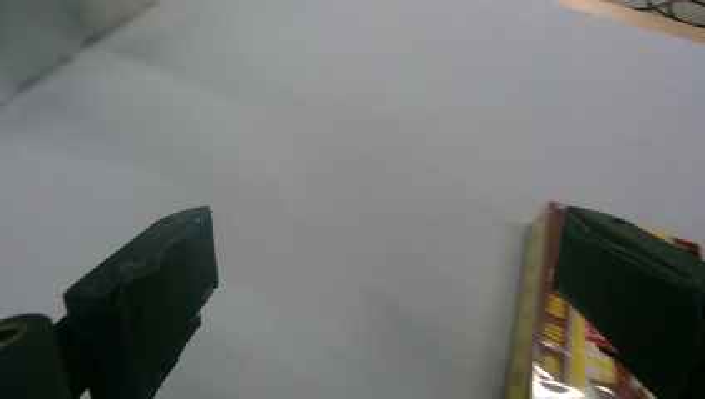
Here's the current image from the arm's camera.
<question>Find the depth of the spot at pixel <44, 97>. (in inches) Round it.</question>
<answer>The spot at pixel <44, 97> sits about 9 in away.</answer>
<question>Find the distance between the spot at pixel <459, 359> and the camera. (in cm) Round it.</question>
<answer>The depth is 15 cm.</answer>
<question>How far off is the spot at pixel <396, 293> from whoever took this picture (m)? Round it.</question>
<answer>Approximately 0.16 m.</answer>
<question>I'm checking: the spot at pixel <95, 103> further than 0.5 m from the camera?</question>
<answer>No</answer>
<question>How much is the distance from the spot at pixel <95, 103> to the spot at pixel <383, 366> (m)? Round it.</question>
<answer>Roughly 0.22 m.</answer>
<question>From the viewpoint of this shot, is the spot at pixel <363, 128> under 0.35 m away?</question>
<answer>Yes</answer>
